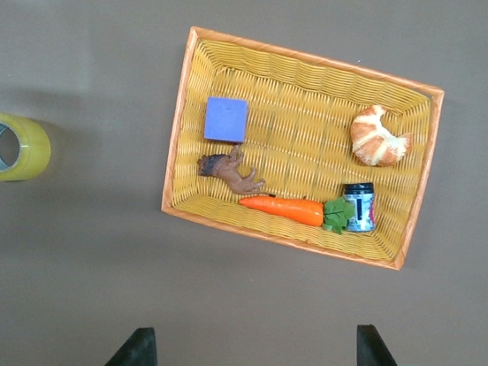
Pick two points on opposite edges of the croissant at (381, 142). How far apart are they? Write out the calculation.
Physical span ≈ 9.4 cm
Edges: (355, 118), (399, 159)
Span in the image = sqrt((399 - 355)^2 + (159 - 118)^2) = 60 px
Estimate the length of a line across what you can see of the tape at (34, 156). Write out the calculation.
Physical span ≈ 10.2 cm
Edges: (22, 117), (22, 179)
Span in the image = 179 - 117 = 62 px
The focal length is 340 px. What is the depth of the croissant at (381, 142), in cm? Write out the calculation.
Depth = focal length * physical span / span in the image = 340 * 9.4 / 60 = 53.3 cm
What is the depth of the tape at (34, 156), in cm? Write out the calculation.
Depth = focal length * physical span / span in the image = 340 * 10.2 / 62 = 55.9 cm
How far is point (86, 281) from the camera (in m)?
0.605
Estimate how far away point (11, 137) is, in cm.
56.9
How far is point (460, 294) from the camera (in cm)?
60.4
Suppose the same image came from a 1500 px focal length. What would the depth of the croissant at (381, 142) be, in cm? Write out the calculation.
Depth = focal length * physical span / span in the image = 1500 * 9.4 / 60 = 235.0 cm
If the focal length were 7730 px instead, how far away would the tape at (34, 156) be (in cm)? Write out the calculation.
Depth = focal length * physical span / span in the image = 7730 * 10.2 / 62 = 1271.7 cm
